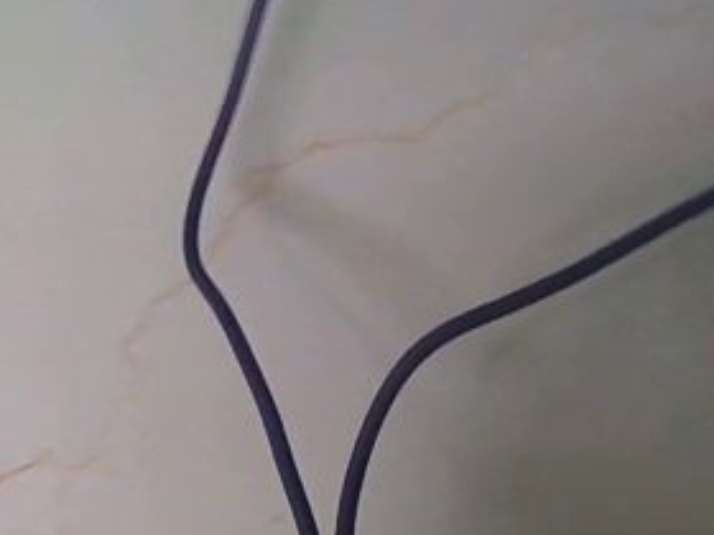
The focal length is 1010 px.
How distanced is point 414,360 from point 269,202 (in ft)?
0.086

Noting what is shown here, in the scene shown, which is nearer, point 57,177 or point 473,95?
point 473,95

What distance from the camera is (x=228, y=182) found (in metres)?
0.124

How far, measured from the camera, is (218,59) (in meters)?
0.125

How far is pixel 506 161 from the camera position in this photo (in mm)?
110

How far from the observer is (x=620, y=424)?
10.5 centimetres

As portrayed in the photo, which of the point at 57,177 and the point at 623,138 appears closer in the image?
the point at 623,138

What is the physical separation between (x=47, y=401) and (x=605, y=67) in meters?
0.084

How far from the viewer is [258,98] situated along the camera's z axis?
0.402ft

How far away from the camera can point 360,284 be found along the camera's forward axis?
11.7 centimetres

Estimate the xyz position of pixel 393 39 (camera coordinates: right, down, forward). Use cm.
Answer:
(0.4, -2.6, 11.6)

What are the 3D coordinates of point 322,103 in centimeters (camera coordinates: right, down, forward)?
(-0.4, -1.9, 11.9)

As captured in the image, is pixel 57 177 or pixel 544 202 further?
pixel 57 177

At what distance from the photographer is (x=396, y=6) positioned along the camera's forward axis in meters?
0.116

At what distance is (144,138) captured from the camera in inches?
5.08

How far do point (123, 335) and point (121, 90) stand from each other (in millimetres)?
32

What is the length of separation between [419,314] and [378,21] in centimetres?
3.4

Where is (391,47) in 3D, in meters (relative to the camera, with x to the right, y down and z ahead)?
(0.004, -0.025, 0.116)

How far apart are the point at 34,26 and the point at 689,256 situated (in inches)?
3.56

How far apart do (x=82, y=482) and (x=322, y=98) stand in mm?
60

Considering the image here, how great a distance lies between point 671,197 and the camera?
10.4cm
